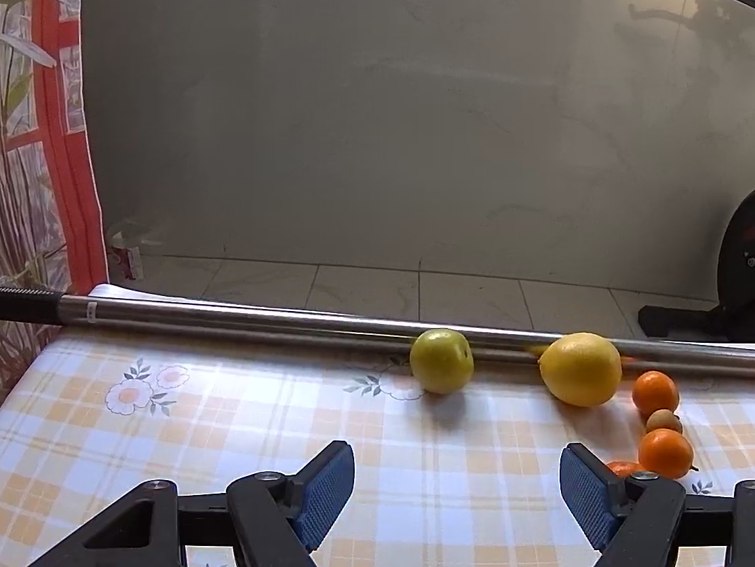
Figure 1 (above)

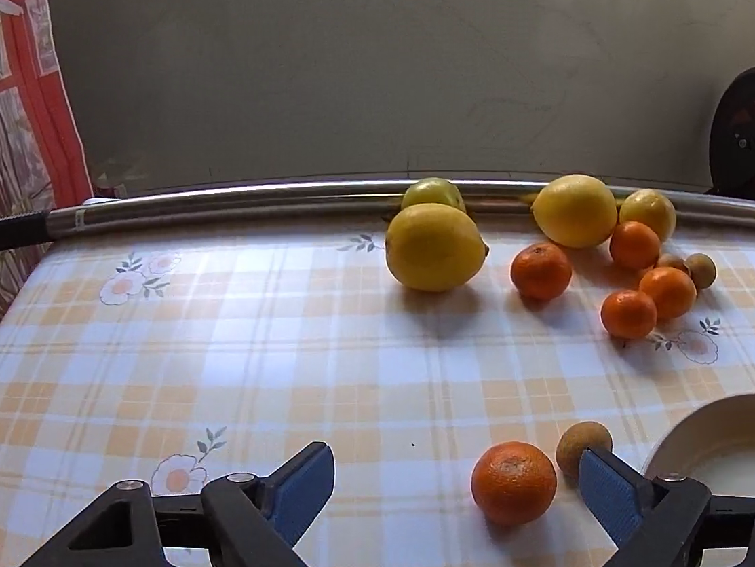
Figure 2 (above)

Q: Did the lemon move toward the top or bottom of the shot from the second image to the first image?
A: bottom
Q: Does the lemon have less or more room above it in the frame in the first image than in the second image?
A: more
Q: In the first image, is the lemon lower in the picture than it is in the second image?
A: yes
